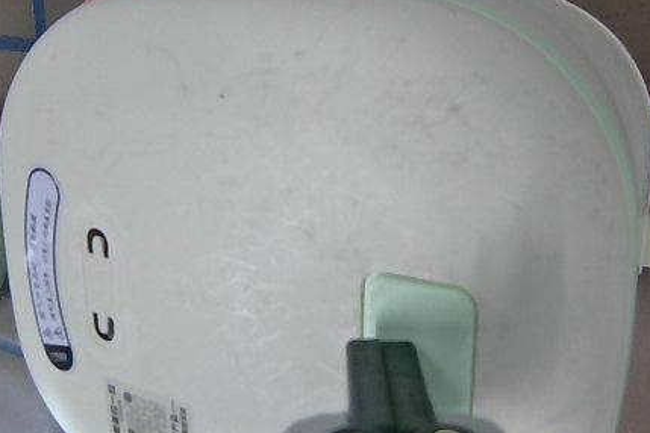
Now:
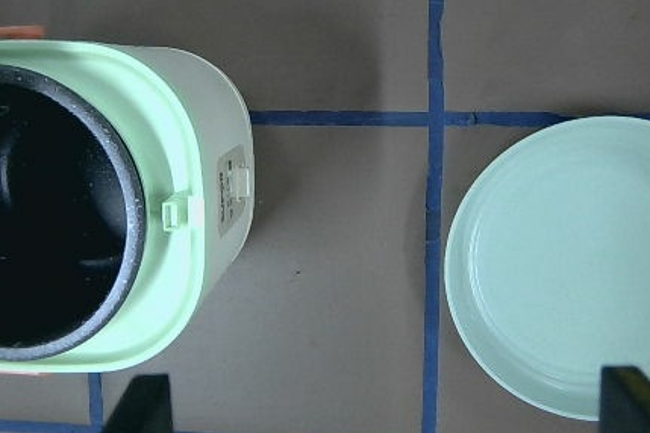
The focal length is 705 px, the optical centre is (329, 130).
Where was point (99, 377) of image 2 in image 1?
hidden
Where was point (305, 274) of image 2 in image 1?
out of view
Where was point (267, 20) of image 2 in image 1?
out of view
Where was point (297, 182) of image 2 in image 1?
out of view
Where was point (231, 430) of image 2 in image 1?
out of view
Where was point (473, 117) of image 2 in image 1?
out of view
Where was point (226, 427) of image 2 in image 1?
out of view
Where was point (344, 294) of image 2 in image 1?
out of view
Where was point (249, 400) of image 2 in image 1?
out of view
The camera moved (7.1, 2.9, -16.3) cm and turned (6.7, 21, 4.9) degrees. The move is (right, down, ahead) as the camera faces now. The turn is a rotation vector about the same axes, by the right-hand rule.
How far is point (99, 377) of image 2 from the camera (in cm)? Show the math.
In image 1: hidden, so can't triangulate
Estimated depth ≈ 52.5 cm
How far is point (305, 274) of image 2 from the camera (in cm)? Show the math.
In image 1: out of view, so can't triangulate
Estimated depth ≈ 49.7 cm
